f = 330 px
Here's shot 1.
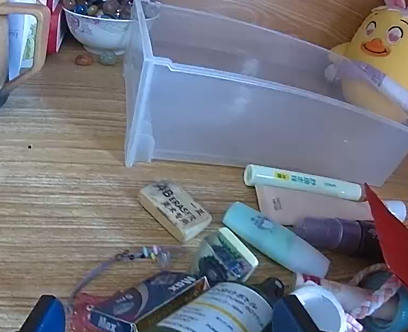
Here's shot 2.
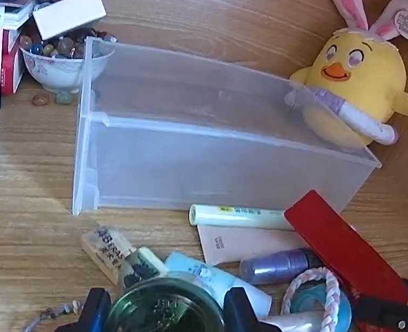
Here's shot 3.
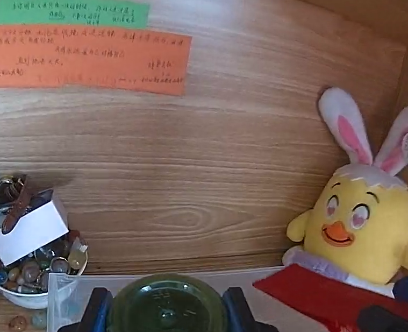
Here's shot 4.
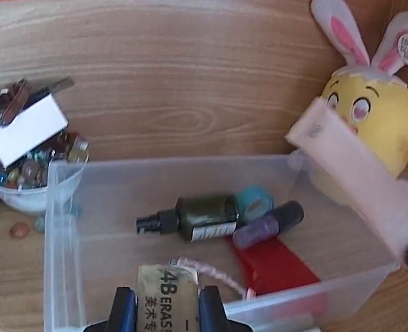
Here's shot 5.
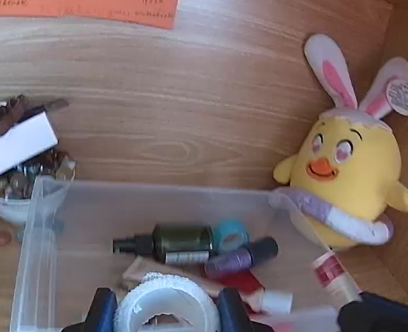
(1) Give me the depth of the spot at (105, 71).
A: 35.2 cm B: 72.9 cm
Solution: A
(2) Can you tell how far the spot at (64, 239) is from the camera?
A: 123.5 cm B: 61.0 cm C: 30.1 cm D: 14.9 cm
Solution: C
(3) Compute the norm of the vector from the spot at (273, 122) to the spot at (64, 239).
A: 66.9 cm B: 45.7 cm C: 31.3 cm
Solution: C
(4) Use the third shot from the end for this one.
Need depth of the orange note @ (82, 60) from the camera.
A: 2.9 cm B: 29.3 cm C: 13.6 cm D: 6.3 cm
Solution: B
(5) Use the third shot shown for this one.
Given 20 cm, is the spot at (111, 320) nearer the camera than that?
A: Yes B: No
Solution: A
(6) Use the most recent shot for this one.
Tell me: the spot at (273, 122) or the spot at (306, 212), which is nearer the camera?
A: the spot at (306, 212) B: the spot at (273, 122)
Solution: A
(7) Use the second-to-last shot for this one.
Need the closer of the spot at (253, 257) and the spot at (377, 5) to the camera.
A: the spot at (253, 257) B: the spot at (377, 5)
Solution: A
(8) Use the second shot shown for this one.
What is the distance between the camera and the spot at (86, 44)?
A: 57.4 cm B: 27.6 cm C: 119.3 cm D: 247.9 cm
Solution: B
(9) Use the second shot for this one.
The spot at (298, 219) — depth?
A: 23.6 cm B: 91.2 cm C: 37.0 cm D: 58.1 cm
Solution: A
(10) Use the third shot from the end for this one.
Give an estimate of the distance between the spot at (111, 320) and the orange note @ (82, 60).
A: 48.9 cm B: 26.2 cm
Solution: B
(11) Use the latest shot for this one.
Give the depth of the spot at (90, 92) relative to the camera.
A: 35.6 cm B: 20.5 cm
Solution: A
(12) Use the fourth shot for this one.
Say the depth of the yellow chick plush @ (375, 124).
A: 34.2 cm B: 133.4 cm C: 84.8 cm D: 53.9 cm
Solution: A
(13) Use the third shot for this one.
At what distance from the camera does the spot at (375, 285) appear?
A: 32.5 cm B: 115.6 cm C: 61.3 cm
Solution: A
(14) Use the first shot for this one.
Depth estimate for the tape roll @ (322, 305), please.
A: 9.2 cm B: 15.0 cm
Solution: B
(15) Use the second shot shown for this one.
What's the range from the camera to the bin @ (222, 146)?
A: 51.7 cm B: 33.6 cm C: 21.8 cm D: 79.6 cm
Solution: C
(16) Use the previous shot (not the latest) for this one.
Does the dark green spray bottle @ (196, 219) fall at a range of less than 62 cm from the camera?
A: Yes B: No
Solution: A
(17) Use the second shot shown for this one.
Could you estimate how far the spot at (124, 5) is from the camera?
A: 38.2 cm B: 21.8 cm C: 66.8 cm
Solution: A
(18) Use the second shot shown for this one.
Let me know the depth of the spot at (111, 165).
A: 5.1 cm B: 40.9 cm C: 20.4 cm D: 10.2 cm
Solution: C
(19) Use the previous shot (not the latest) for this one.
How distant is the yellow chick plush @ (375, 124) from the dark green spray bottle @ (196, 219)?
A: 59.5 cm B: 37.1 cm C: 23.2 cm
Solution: C
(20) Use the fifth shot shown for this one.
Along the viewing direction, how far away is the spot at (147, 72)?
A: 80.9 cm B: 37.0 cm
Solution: B
